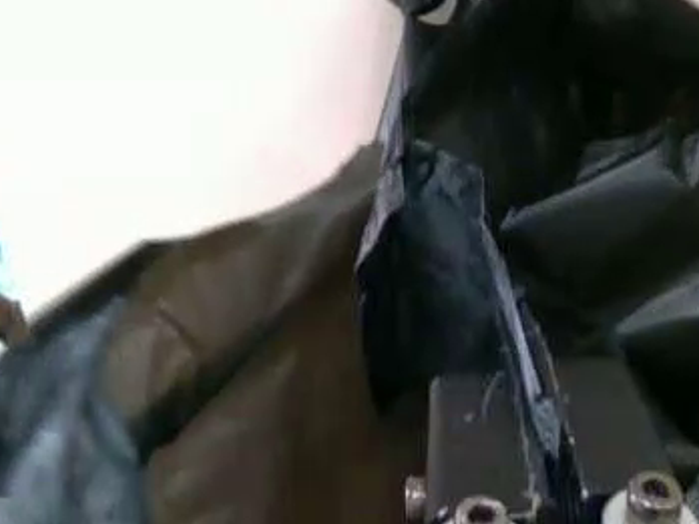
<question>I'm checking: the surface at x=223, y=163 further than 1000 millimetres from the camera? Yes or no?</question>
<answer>No</answer>
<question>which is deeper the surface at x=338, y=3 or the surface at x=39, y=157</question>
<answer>surface at x=39, y=157</answer>
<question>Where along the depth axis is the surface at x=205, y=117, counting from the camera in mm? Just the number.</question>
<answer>585</answer>
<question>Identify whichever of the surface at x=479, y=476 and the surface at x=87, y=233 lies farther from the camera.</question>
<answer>surface at x=87, y=233</answer>
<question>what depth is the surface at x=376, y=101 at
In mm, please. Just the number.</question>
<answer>513</answer>
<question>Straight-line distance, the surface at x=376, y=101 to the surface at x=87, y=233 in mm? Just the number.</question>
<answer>326</answer>
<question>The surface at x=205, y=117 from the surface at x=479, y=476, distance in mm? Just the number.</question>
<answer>520</answer>
